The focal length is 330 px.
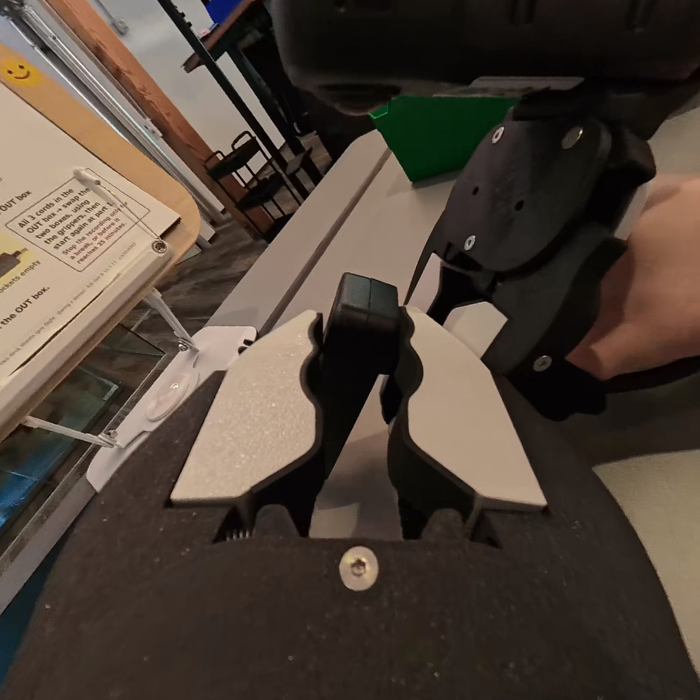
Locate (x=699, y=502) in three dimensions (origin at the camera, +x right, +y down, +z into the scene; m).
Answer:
(0.137, 0.059, 0.127)

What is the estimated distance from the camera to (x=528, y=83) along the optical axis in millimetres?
82

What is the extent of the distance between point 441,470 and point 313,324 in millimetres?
66

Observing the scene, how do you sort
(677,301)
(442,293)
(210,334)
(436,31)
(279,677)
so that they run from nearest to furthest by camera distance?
(279,677) < (436,31) < (677,301) < (442,293) < (210,334)

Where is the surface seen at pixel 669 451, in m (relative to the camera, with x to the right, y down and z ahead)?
(0.138, 0.043, 0.140)

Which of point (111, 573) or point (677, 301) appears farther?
point (677, 301)

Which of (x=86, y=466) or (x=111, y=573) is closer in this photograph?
(x=111, y=573)

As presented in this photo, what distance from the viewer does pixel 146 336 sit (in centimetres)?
315.0

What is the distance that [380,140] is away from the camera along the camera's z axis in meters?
0.635

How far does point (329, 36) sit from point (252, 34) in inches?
116.97

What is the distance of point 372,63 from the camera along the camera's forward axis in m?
0.073

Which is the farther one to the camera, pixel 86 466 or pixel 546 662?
pixel 86 466

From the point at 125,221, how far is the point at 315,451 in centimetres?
33.3

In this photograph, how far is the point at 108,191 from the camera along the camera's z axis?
289 mm

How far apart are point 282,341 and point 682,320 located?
126 millimetres

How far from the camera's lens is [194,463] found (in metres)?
0.071

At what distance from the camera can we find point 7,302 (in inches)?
10.21

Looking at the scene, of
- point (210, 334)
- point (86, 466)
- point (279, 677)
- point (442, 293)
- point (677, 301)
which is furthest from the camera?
point (86, 466)

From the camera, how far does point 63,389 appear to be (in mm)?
3326

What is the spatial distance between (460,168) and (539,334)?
37.6 cm

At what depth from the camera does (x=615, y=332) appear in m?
0.108

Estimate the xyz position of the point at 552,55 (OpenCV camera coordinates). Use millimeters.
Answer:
(48, -70, 74)

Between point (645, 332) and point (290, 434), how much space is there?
0.381ft
